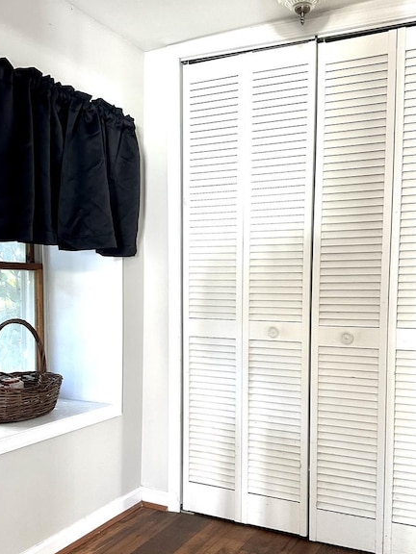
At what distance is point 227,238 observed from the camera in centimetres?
275

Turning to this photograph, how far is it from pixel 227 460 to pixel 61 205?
1.41 meters

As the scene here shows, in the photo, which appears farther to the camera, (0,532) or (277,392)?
(277,392)

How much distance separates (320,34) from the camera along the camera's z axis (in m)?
2.55

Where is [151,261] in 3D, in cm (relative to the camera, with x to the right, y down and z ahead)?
(-28, -8, 295)

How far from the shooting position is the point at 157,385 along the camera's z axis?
116 inches

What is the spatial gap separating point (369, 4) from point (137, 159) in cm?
120

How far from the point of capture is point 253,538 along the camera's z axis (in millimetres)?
2567

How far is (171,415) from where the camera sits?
287cm

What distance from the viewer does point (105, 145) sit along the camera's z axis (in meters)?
2.62

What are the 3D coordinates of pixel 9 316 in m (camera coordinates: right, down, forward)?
(-0.95, 0.19, 2.78)

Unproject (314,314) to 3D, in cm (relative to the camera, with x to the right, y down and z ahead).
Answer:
(47, 17, 254)

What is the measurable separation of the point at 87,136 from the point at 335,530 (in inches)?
79.6

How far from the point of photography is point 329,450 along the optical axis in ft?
8.19

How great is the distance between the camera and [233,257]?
2.73 meters

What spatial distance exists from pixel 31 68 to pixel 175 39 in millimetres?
873

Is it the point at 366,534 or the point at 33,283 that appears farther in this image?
the point at 33,283

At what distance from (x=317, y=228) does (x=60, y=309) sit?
4.40 feet

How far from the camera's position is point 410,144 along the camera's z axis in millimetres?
2366

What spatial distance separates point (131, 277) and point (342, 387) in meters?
1.15

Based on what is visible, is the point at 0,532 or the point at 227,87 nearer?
the point at 0,532
